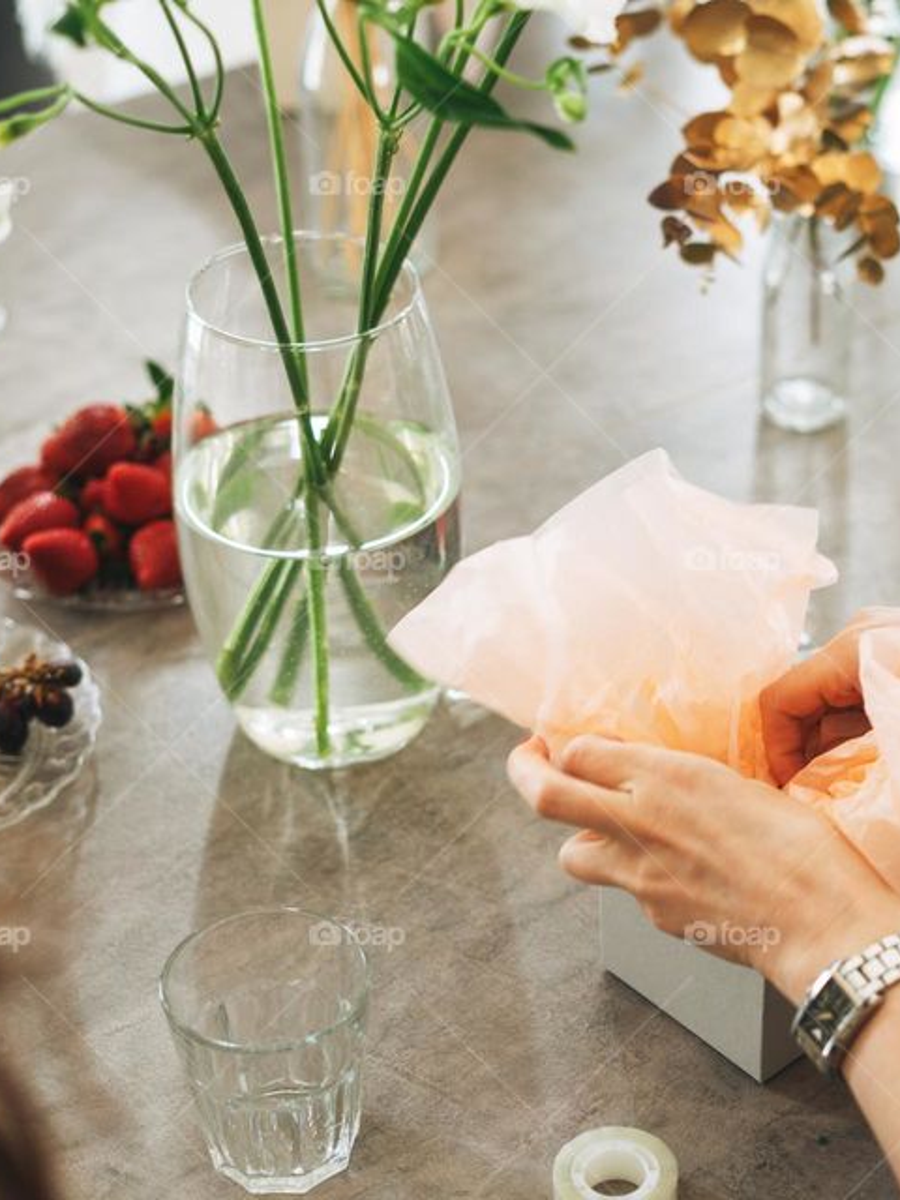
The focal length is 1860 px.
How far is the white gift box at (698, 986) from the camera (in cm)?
98.2
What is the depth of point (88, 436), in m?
1.350
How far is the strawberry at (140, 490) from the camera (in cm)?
131.4
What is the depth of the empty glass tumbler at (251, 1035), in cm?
91.4
